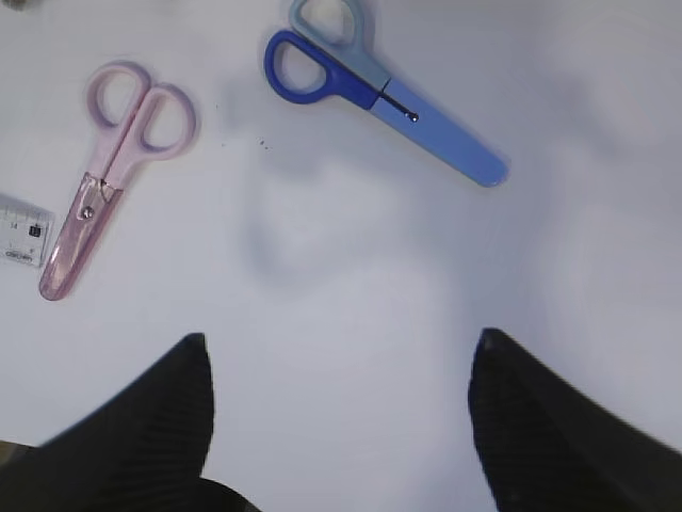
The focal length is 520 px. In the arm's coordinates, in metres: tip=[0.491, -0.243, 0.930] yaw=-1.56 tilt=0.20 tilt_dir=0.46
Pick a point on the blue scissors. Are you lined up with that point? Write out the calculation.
Blue scissors: at (384, 96)
Where the gripper would land: (356, 219)
Offset right in the image ≈ 0.012 m
Offset up in the image ≈ 0.058 m
Image right, in the arm's axes = (cos(yaw), sin(yaw)) = (cos(-1.56), sin(-1.56)) = (0.011, -1.000)
Image up, in the arm's axes = (-sin(yaw), cos(yaw)) = (1.000, 0.011)
Move = offset right · image right + offset up · image up = 0.012 · (0.011, -1.000) + 0.058 · (1.000, 0.011) = (0.058, -0.011) m
New position = tip + move = (0.491, -0.243) + (0.058, -0.011) = (0.549, -0.254) m
Length of the move = √(0.058² + (-0.011)²) = 0.059 m
Lined up (within 0.02 m)? 0.059 ≥ 0.02, so no
